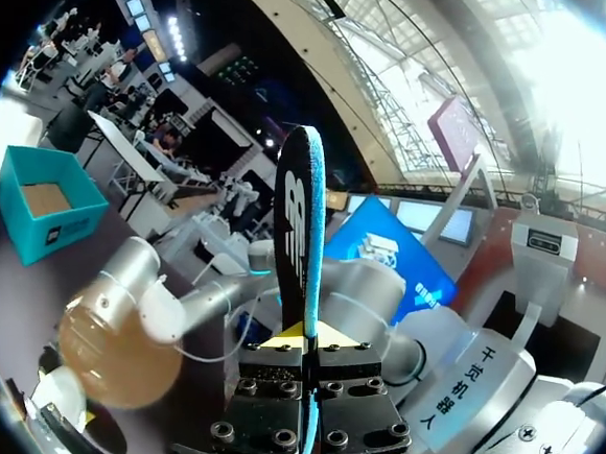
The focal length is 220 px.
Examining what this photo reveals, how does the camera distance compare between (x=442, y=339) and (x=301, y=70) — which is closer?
(x=442, y=339)

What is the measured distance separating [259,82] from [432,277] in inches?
252.41

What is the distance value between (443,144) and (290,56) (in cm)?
554.2

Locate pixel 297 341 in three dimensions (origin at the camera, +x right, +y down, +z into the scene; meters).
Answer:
(-0.003, 0.052, 0.091)

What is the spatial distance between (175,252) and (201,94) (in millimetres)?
5562

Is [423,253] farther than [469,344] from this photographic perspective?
Yes

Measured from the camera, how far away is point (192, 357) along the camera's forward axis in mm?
523

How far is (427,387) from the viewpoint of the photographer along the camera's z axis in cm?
28.4

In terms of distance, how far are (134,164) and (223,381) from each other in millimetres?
1966

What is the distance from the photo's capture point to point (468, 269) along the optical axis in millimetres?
1865

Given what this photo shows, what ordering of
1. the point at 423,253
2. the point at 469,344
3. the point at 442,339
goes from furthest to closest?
the point at 423,253
the point at 442,339
the point at 469,344

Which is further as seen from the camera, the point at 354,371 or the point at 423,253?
the point at 423,253

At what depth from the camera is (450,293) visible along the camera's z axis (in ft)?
4.367

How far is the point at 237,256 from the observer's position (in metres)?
1.881

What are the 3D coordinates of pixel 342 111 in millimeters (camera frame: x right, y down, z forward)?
(1030, -3173, 5378)

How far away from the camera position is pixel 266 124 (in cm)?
581.6

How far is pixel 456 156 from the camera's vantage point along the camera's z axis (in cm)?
167.1

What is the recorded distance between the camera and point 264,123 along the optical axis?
5795 millimetres

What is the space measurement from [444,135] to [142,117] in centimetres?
740.6

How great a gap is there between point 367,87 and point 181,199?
524.8 cm

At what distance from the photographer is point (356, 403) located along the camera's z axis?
0.055 meters

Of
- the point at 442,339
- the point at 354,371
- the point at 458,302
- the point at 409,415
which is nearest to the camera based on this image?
the point at 354,371

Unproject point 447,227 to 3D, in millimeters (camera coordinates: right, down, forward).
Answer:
(1946, -22, 2529)
